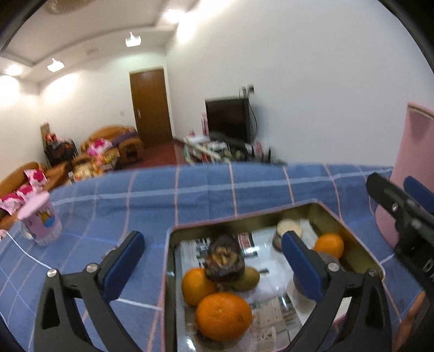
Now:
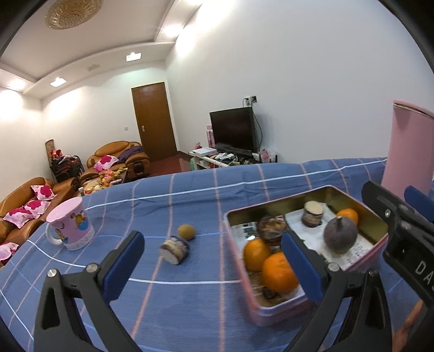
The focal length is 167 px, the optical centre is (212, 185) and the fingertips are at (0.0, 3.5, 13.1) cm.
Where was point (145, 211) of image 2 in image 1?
[104, 211]
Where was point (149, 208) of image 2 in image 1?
[108, 208]
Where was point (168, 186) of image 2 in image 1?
[127, 185]
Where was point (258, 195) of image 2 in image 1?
[223, 204]
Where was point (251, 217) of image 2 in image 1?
[210, 231]
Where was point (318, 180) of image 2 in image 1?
[303, 191]
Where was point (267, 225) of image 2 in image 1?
[214, 255]
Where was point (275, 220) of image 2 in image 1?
[223, 251]
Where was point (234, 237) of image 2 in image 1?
[181, 257]
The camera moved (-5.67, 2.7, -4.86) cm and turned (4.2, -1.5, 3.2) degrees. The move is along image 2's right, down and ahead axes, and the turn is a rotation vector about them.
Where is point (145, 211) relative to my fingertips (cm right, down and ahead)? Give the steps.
Same point in image 1: (104, 211)
Lens distortion: too large to triangulate
Depth: about 31.3 cm
Right of the camera: about -13.5 cm
Down from the camera: about 5.3 cm
Offset = (right, down, depth) - fingertips = (-13.5, 5.3, 31.3) - (0.0, 3.5, 13.1) = (-13.5, 1.8, 18.2) cm
Would closing now pinch that exact spot? no
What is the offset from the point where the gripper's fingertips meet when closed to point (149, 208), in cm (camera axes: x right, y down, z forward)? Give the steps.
Same point in image 1: (108, 208)
Lens distortion: too large to triangulate
Depth: about 31.3 cm
Right of the camera: about -12.4 cm
Down from the camera: about 4.7 cm
Offset = (right, down, depth) - fingertips = (-12.4, 4.7, 31.3) - (0.0, 3.5, 13.1) = (-12.4, 1.2, 18.2) cm
Would closing now pinch that exact spot? no
